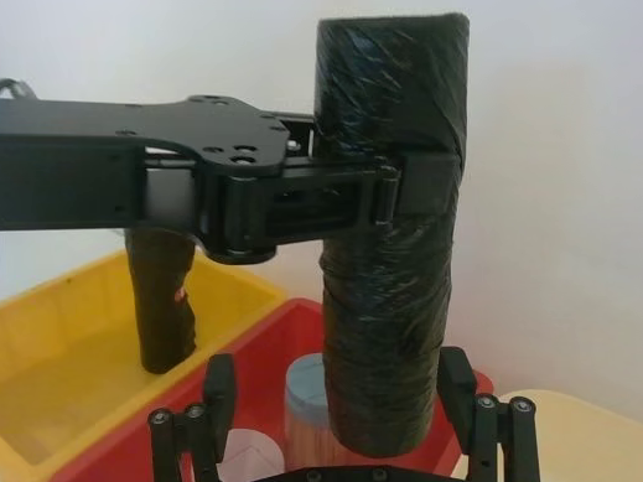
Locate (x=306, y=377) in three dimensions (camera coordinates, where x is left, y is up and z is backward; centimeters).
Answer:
(1.0, -9.2, -32.6)

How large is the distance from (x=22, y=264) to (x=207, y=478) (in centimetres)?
55.1

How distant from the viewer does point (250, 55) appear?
0.444 meters

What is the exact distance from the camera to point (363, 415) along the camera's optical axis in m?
0.189

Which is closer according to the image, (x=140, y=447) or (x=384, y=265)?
(x=384, y=265)

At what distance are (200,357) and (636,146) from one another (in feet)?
1.059

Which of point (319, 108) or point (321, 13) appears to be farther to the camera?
point (321, 13)

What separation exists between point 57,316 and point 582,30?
46.4cm

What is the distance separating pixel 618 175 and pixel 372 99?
249 mm

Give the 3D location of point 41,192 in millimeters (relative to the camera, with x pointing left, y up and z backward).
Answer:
(70, 12, -121)

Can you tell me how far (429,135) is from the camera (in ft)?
0.477

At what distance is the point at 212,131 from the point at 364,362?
0.319 ft

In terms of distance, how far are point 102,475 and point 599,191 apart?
0.359 meters

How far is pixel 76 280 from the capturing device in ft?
1.444

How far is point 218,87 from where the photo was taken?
1.565ft

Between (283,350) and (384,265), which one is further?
(283,350)

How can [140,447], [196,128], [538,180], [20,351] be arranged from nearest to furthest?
[196,128] → [140,447] → [538,180] → [20,351]

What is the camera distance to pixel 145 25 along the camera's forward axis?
48.8cm

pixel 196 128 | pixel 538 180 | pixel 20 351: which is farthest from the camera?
pixel 20 351

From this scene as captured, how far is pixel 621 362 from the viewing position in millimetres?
353

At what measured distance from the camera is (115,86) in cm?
54.0

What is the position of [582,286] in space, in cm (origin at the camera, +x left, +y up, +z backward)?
(-19.0, -3.3, -35.3)

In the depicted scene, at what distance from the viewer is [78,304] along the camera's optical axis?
0.448 m
